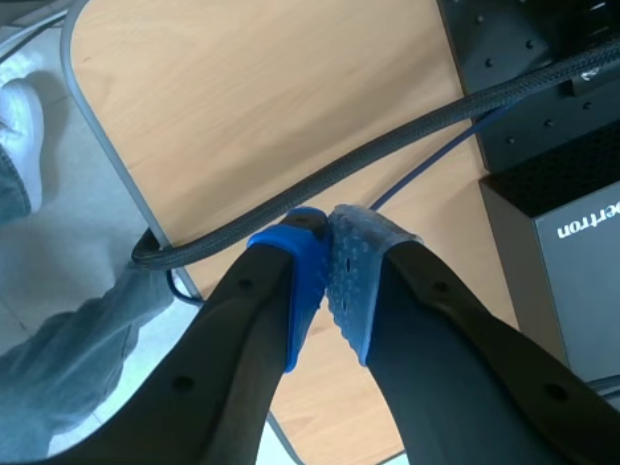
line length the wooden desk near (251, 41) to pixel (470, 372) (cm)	29.9
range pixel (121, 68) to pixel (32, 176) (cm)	73.0
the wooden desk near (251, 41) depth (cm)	33.2
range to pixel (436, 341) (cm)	8.7
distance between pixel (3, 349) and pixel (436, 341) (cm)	133.9
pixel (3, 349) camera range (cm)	117.6
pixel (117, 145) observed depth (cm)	34.7
